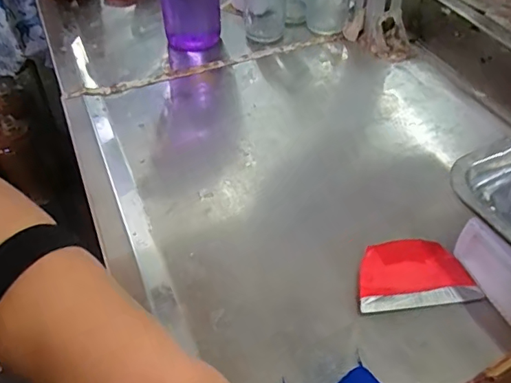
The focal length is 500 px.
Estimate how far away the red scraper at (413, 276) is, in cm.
38.3
